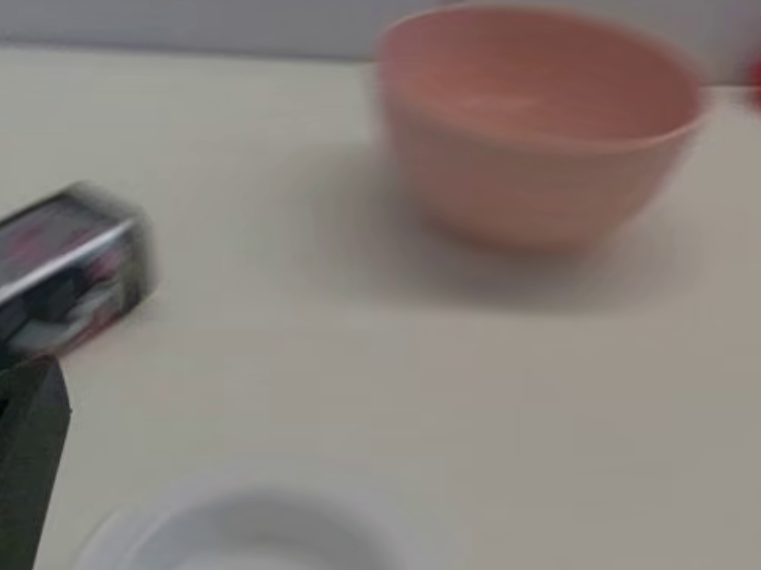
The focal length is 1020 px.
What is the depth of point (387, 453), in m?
0.364
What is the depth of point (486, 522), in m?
0.342
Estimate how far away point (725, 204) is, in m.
0.516
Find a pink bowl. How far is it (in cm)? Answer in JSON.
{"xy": [541, 105], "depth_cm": 50.3}
